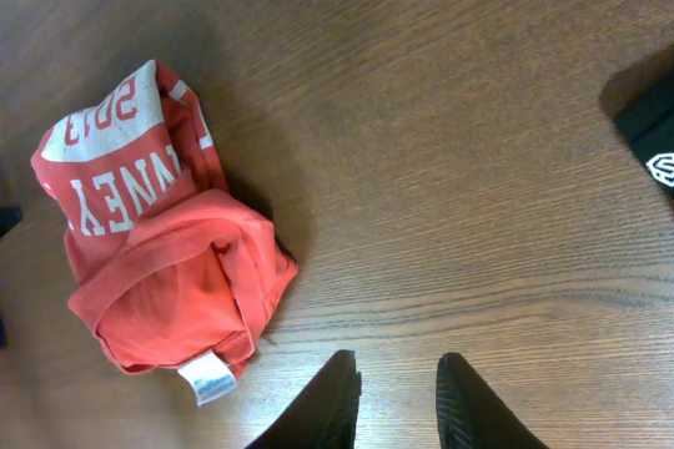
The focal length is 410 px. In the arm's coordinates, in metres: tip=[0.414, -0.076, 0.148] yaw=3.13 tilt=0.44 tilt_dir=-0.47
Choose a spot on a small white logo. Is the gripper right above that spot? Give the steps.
Small white logo: at (669, 164)
Going straight down, the gripper lands at: (501, 224)
Offset right in the picture ≈ 0.075 m
Offset up in the picture ≈ 0.040 m
Picture right, in the arm's axes = (cos(yaw), sin(yaw)) = (cos(3.13), sin(3.13)) = (-1.000, 0.012)
Picture up, in the arm's axes = (-sin(yaw), cos(yaw)) = (-0.012, -1.000)
Move = offset right · picture right + offset up · picture up = 0.075 · (-1.000, 0.012) + 0.040 · (-0.012, -1.000) = (-0.075, -0.039) m
Goal = tip + move = (0.414, -0.076) + (-0.075, -0.039) = (0.339, -0.115) m
Distance to move = √((-0.075)² + (-0.039)²) = 0.085 m
Lined up (within 0.02 m)? 0.085 ≥ 0.02, so no
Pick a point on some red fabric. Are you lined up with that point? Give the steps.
Red fabric: at (184, 272)
Going straight down, the gripper lands at: (501, 224)
Offset right in the picture ≈ -0.202 m
Offset up in the picture ≈ -0.042 m
Picture right, in the arm's axes = (cos(yaw), sin(yaw)) = (cos(3.13), sin(3.13)) = (-1.000, 0.012)
Picture up, in the arm's axes = (-sin(yaw), cos(yaw)) = (-0.012, -1.000)
Move = offset right · picture right + offset up · picture up = -0.202 · (-1.000, 0.012) + (-0.042) · (-0.012, -1.000) = (0.203, 0.040) m
Goal = tip + move = (0.414, -0.076) + (0.203, 0.040) = (0.617, -0.036) m
Distance to move = √(0.203² + 0.040²) = 0.207 m
Lined up (within 0.02 m)? 0.207 ≥ 0.02, so no
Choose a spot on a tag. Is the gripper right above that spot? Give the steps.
Tag: at (206, 373)
Going straight down, the gripper lands at: (501, 224)
Offset right in the picture ≈ -0.215 m
Offset up in the picture ≈ -0.137 m
Picture right, in the arm's axes = (cos(yaw), sin(yaw)) = (cos(3.13), sin(3.13)) = (-1.000, 0.012)
Picture up, in the arm's axes = (-sin(yaw), cos(yaw)) = (-0.012, -1.000)
Move = offset right · picture right + offset up · picture up = -0.215 · (-1.000, 0.012) + (-0.137) · (-0.012, -1.000) = (0.217, 0.134) m
Goal = tip + move = (0.414, -0.076) + (0.217, 0.134) = (0.631, 0.058) m
Distance to move = √(0.217² + 0.134²) = 0.255 m
Lined up (within 0.02 m)? 0.255 ≥ 0.02, so no
